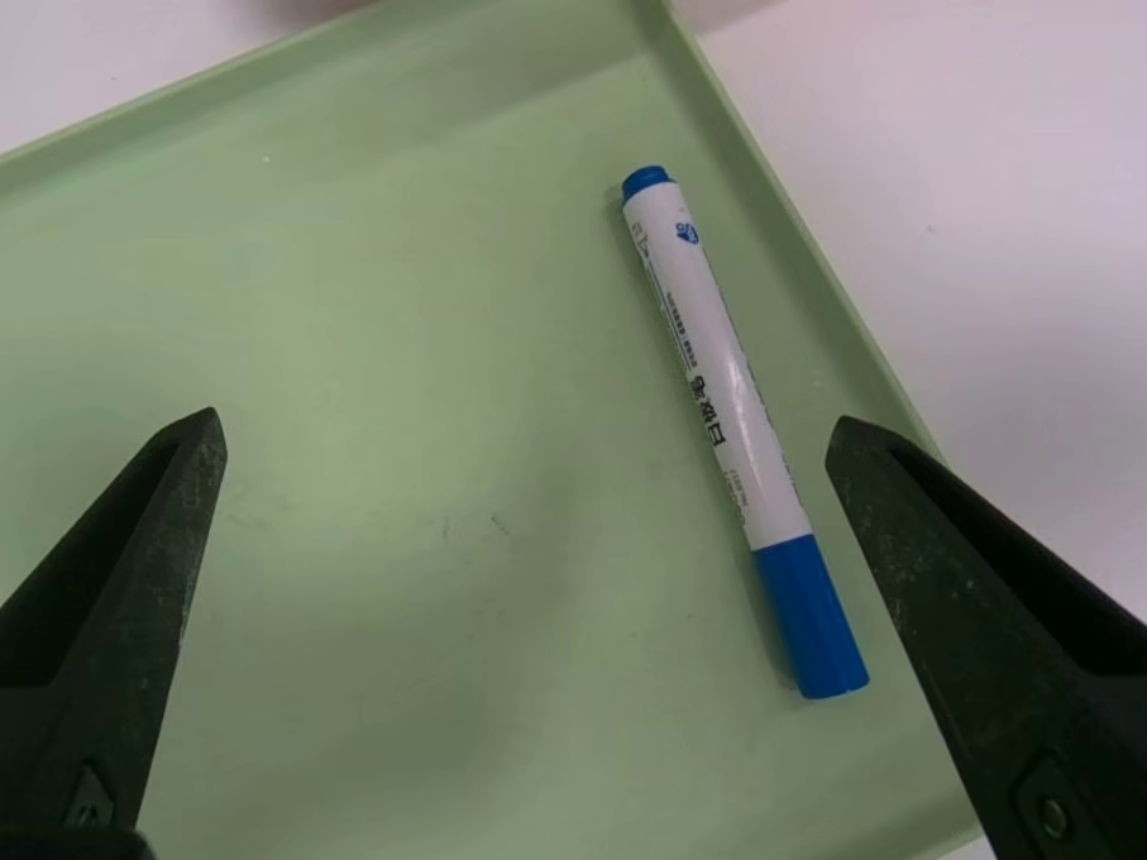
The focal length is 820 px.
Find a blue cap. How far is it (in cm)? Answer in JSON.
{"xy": [812, 617], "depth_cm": 19.6}
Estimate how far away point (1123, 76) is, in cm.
24.3
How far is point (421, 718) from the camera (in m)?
0.21
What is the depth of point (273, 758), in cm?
20.6
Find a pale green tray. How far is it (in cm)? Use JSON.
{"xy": [37, 316], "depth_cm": 23.2}
